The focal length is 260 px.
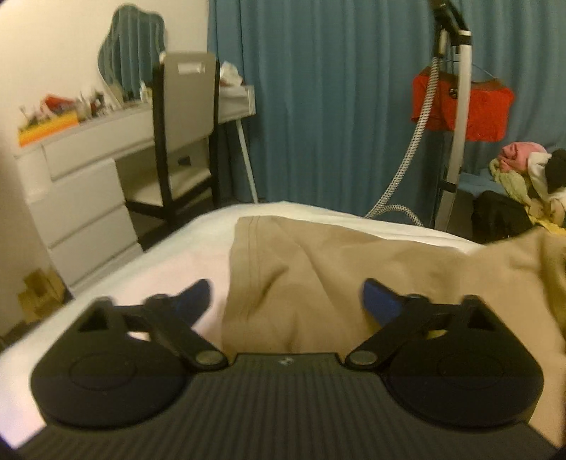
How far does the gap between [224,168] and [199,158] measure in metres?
0.333

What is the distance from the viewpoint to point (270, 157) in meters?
1.535

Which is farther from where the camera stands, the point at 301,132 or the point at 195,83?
the point at 301,132

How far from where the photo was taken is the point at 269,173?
1590 mm

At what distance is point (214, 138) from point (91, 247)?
68.0cm

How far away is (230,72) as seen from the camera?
1.271 meters

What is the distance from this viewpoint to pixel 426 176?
1025mm

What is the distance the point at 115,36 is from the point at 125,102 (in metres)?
0.354

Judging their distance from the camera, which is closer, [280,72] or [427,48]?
[427,48]

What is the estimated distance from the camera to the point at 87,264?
69.7 cm

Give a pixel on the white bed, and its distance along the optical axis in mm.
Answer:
[184,248], 250 mm

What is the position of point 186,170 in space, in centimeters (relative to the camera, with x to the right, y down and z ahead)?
(-46.1, -23.2, 111.9)

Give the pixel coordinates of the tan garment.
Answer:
(318, 269)

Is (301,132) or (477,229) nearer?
(477,229)

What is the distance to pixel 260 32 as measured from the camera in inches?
46.96

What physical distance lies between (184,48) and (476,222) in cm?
174.8

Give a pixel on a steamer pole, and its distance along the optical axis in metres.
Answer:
(460,124), 0.534 metres

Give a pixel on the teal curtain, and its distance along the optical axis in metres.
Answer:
(336,106), 1.197 metres

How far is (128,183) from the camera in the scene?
0.895m

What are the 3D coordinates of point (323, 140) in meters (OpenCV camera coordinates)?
(0.181, -0.418, 1.316)

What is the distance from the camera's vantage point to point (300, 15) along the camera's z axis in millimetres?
1043
